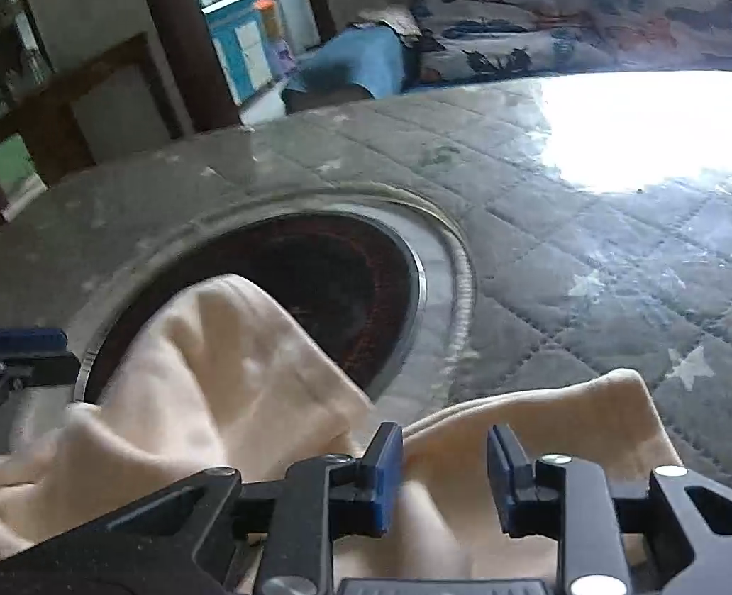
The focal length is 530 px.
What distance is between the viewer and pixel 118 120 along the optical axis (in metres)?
2.440

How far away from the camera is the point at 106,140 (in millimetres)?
2539

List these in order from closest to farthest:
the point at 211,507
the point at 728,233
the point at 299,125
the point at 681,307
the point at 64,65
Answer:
1. the point at 211,507
2. the point at 681,307
3. the point at 728,233
4. the point at 299,125
5. the point at 64,65

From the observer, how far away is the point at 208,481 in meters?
0.092

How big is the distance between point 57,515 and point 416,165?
340 millimetres

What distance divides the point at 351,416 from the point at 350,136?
1.172 ft

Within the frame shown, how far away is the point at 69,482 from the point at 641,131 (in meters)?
0.430

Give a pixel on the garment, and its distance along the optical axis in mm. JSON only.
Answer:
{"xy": [216, 371], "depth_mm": 225}

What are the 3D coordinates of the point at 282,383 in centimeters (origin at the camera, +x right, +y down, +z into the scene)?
(-3.4, 3.4, 20.8)

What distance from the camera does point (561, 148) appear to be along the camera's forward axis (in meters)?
0.365

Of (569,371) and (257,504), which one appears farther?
(569,371)

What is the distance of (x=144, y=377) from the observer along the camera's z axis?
199 millimetres

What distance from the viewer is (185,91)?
7.625 ft

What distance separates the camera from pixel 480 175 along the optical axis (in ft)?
1.193

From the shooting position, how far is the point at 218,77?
8.027ft

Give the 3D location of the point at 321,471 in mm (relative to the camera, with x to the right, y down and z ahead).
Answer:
(-9, 32, 95)

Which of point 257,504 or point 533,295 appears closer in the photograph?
point 257,504

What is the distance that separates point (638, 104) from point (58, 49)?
9.659ft
